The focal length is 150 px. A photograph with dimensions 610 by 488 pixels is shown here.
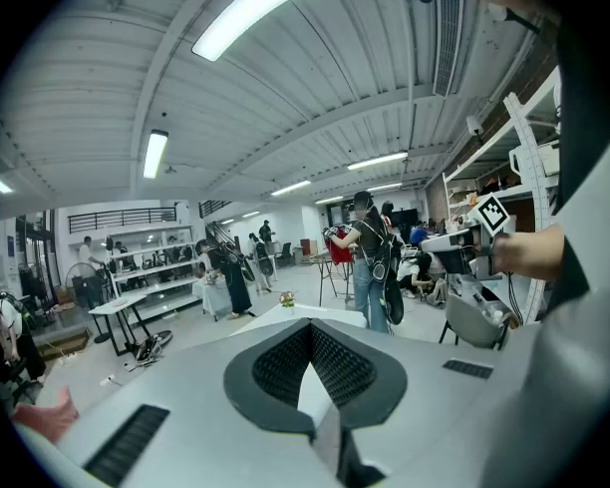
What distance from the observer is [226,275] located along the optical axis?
2.25 metres

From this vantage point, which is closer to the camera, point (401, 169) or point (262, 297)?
point (262, 297)

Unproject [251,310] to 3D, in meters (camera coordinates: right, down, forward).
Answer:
(-1.012, 1.270, 2.642)

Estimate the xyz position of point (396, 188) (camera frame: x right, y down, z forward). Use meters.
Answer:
(3.298, -2.025, 4.777)

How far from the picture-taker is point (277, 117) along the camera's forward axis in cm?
172.2

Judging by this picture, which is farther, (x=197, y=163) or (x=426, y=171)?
(x=426, y=171)

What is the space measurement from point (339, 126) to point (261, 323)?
111.30 inches

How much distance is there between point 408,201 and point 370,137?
3.50 meters

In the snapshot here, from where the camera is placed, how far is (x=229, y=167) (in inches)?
114.37

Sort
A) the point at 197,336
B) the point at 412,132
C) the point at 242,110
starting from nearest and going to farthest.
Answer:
the point at 242,110 < the point at 197,336 < the point at 412,132

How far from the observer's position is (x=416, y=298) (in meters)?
2.08

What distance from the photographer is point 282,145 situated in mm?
2207

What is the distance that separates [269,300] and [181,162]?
3.26m

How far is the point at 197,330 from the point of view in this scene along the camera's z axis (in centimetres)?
195.9

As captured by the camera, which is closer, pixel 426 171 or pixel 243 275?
pixel 243 275

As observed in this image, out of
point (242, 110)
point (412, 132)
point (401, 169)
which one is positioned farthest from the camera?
point (401, 169)

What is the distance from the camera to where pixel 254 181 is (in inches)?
155.57

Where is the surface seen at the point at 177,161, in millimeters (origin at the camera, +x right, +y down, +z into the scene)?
(-2328, -1514, 2069)

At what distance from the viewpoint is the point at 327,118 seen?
68.59 inches

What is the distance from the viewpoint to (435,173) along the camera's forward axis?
369.1 cm

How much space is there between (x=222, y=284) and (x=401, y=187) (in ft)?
20.06

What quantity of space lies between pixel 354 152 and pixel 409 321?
134.96 inches

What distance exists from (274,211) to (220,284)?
3803 mm
